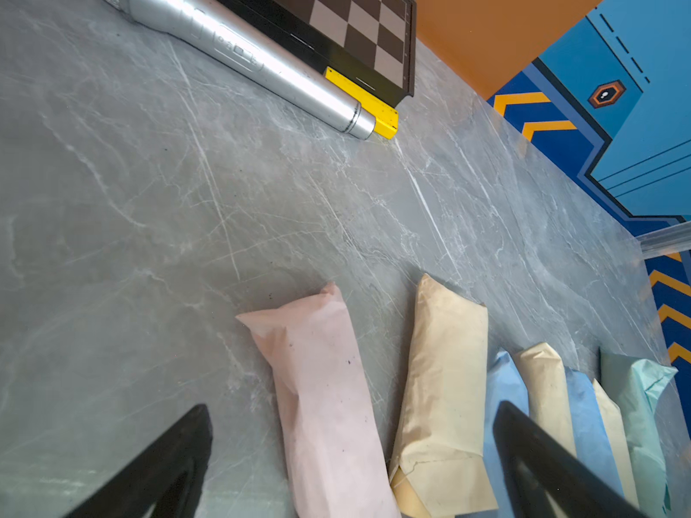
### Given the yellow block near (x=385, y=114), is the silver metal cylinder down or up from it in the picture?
up

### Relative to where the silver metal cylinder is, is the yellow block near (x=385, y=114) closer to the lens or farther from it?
farther

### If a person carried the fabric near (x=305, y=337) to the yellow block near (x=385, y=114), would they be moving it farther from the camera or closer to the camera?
farther

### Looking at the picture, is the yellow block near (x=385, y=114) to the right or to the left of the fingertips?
right

